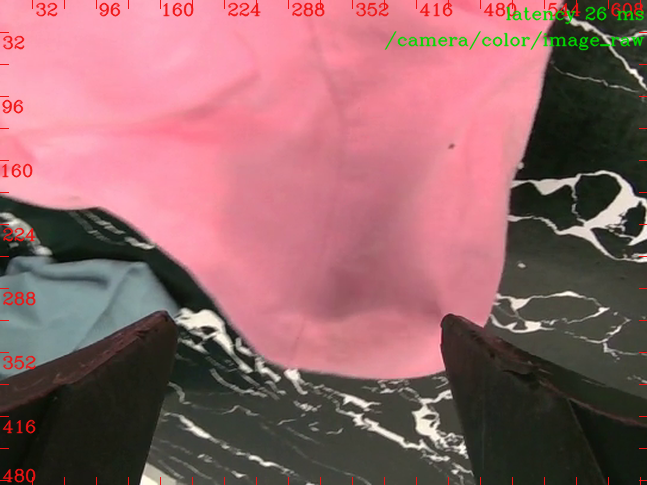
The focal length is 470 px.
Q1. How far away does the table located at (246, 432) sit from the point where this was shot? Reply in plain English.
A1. It's 323 millimeters away.

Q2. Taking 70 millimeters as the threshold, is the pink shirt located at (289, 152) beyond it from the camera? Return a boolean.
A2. True

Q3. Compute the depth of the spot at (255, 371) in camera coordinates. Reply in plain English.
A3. I'd say 280 millimeters.

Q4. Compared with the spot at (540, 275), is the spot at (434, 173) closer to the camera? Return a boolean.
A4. True

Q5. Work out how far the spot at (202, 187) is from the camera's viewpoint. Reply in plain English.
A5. Its depth is about 145 millimeters.

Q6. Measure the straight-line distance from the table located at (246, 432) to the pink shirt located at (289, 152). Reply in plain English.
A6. Around 253 millimeters, point to point.

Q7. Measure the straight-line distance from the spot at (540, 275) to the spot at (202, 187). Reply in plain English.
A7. I'd say 126 millimeters.

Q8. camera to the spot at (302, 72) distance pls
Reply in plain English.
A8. It's 123 millimeters away.

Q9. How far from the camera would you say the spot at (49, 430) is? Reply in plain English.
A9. Somewhere near 76 millimeters.

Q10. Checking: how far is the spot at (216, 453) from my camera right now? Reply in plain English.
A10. Around 360 millimeters.

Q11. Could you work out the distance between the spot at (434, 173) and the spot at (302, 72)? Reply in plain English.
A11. I get 44 millimeters.

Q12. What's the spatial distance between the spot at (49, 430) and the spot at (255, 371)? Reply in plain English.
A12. About 210 millimeters.

